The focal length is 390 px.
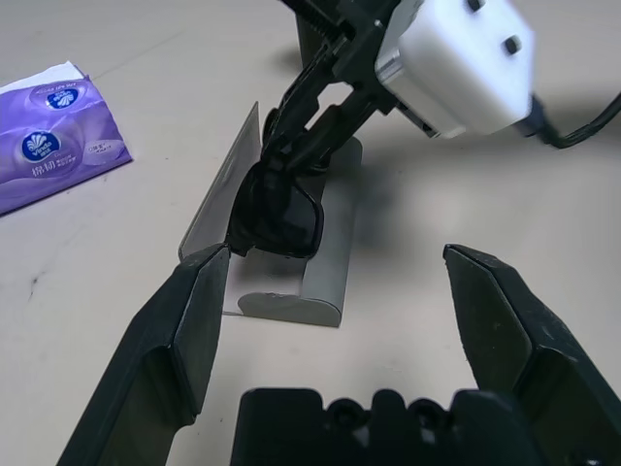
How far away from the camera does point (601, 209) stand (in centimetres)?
25.2

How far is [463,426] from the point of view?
60 millimetres

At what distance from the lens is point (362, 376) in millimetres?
188

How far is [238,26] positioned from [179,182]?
369mm

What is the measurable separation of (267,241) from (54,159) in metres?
0.213

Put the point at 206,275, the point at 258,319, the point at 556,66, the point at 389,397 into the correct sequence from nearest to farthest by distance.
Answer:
the point at 389,397, the point at 206,275, the point at 258,319, the point at 556,66

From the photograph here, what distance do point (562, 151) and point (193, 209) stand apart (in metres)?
0.291

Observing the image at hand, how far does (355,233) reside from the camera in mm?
256

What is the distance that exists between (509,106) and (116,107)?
1.365 ft

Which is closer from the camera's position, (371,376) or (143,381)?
(143,381)

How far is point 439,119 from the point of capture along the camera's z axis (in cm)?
13.1

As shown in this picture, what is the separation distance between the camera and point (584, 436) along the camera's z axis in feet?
0.227

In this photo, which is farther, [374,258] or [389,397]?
[374,258]

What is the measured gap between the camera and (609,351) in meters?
0.185

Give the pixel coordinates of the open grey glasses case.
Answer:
(326, 282)

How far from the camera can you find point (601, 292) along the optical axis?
208mm

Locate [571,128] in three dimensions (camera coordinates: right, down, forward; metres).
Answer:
(0.219, -0.089, 0.319)

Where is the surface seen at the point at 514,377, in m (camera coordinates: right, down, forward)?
(0.045, 0.031, 0.083)
